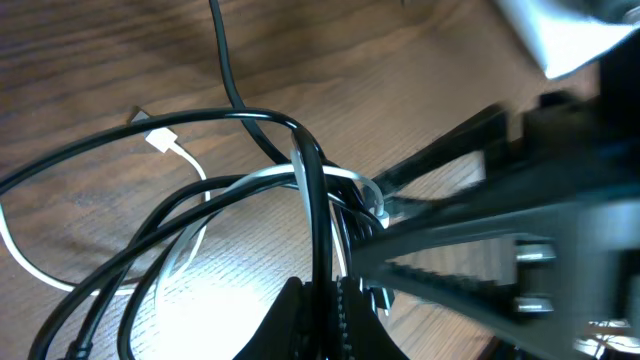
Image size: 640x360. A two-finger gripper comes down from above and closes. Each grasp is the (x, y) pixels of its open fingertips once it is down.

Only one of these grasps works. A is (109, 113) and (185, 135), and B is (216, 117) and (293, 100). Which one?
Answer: B

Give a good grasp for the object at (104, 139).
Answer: [[129, 102], [143, 153]]

